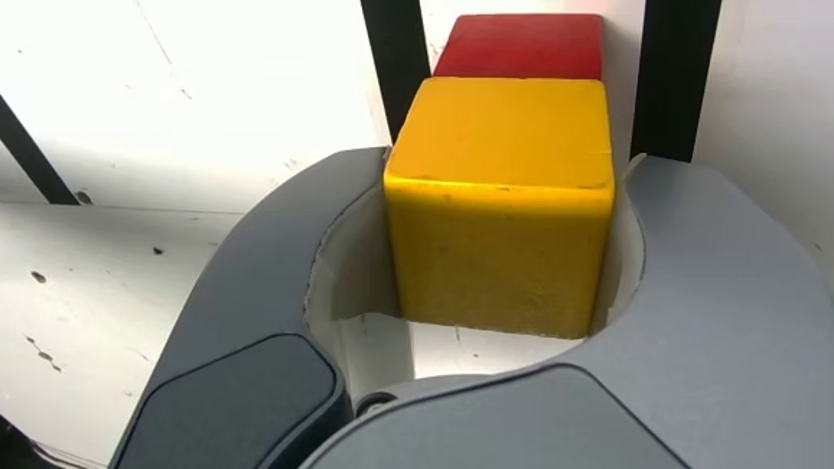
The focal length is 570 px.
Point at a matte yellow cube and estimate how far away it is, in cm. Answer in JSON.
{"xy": [499, 172], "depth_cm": 9.8}
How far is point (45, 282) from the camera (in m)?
0.340
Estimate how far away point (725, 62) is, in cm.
15.3
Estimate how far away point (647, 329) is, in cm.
6.6
